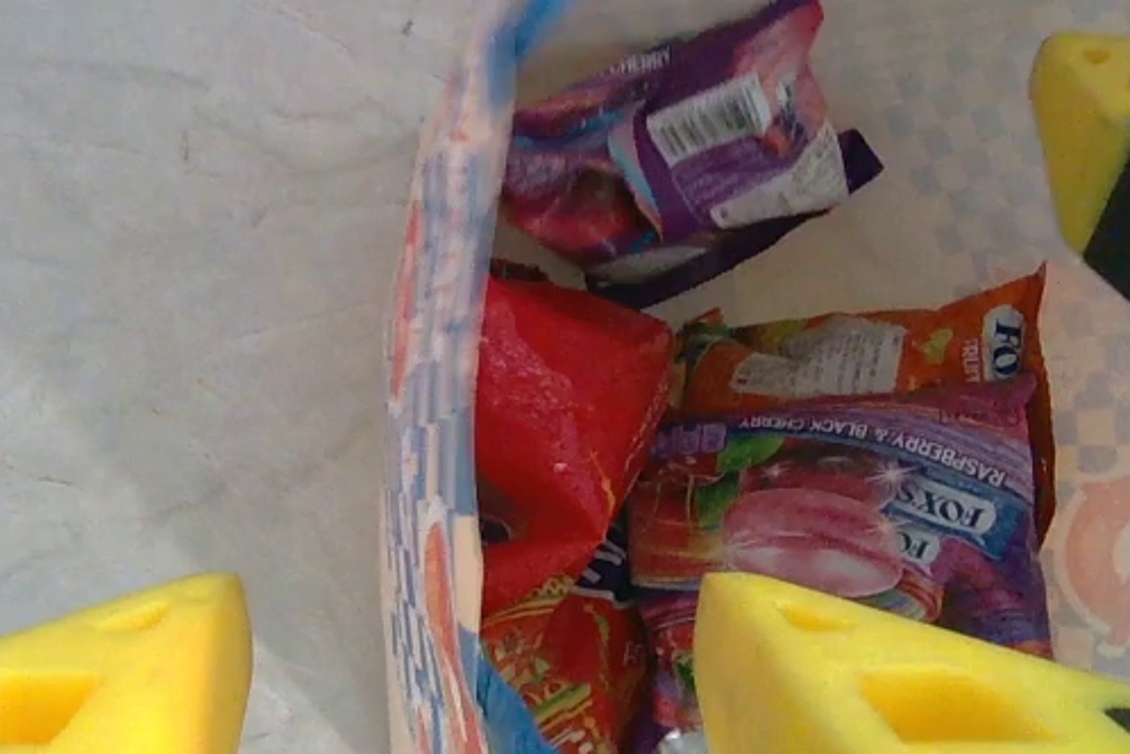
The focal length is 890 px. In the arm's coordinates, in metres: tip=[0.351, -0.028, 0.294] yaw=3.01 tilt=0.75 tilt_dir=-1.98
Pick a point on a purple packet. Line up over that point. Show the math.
Purple packet: pixel (695, 146)
Where the gripper would land: (295, 548)
Gap right in the picture ≈ 0.111 m
Gap up in the picture ≈ 0.124 m
Picture right, in the arm's axes = (cos(yaw), sin(yaw)) = (cos(3.01), sin(3.01)) = (-0.991, 0.131)
Picture up, in the arm's axes = (-sin(yaw), cos(yaw)) = (-0.131, -0.991)
Move = gap right × picture right + gap up × picture up = 0.111 × (-0.991, 0.131) + 0.124 × (-0.131, -0.991) = (-0.126, -0.108) m
Goal = tip + move = (0.351, -0.028) + (-0.126, -0.108) = (0.225, -0.136) m
Length of the move = √((-0.126)² + (-0.108)²) = 0.166 m
Lined up before moving (within 0.02 m)? 0.166 ≥ 0.02, so no
